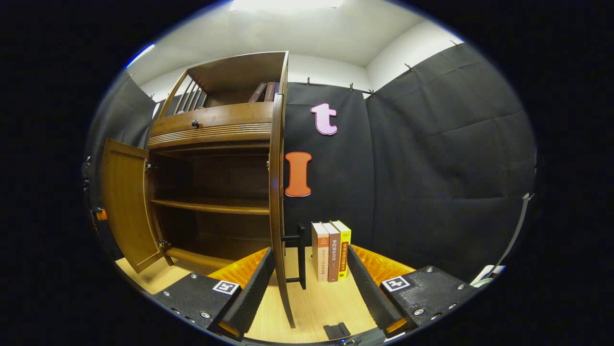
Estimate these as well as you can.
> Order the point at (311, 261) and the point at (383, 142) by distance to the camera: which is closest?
The point at (311, 261).
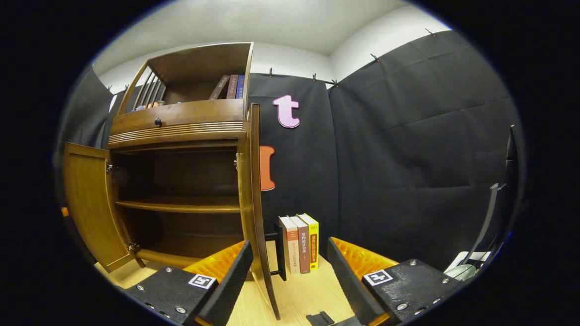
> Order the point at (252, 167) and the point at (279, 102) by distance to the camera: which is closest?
The point at (252, 167).
